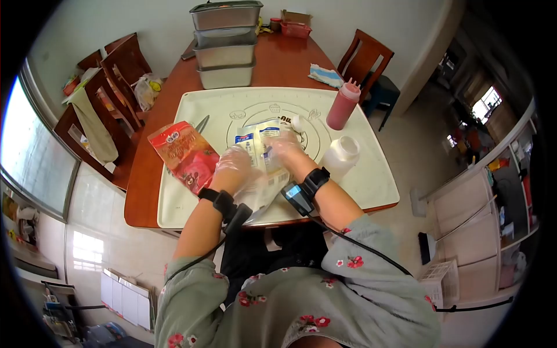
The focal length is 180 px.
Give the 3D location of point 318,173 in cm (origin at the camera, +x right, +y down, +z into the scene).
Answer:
(8.9, -0.3, 33.8)

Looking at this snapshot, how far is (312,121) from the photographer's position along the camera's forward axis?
22.07 inches

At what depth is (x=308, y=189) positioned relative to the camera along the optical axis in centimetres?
34.0

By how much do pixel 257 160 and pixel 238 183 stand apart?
0.464 ft

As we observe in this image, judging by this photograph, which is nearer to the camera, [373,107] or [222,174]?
[222,174]

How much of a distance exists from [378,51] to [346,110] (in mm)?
1089

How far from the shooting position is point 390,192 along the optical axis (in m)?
0.47

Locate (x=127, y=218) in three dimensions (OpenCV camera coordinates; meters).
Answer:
(-0.394, 0.117, 0.355)

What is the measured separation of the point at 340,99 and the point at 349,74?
1151 mm

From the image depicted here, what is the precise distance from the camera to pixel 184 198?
0.40m

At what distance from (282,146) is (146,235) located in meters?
1.03

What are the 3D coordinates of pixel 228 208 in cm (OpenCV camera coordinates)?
(-7.8, 6.0, 31.0)

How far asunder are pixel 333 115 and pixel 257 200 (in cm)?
35.3

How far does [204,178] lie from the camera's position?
0.39m

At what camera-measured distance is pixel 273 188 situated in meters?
0.40

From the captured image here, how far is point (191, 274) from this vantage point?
0.680 feet

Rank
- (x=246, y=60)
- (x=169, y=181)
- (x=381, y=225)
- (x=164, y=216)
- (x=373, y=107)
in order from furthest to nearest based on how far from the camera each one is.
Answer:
1. (x=373, y=107)
2. (x=381, y=225)
3. (x=246, y=60)
4. (x=169, y=181)
5. (x=164, y=216)

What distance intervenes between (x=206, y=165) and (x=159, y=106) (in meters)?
0.39

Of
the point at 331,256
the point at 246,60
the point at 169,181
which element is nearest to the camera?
the point at 331,256

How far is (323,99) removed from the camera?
2.016ft

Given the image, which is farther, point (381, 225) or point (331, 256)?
point (381, 225)

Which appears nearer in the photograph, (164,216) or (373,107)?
(164,216)

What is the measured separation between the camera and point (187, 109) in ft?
1.74
